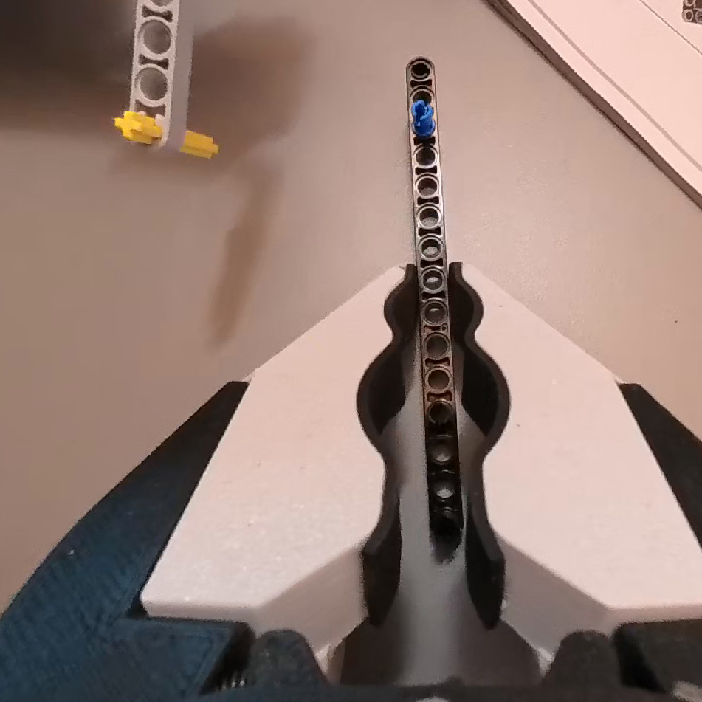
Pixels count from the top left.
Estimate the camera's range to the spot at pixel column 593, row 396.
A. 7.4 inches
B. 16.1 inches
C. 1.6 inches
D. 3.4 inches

D. 3.4 inches

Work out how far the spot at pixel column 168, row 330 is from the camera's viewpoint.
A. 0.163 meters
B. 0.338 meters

A. 0.163 meters

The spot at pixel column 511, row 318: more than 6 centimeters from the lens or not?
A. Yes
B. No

A. Yes

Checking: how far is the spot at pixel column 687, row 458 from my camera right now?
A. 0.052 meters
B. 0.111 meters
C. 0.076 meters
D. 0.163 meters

C. 0.076 meters

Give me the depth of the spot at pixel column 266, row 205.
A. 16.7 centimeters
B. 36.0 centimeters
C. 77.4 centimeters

A. 16.7 centimeters

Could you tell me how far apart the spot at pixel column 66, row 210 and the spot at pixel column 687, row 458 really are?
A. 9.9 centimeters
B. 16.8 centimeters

B. 16.8 centimeters

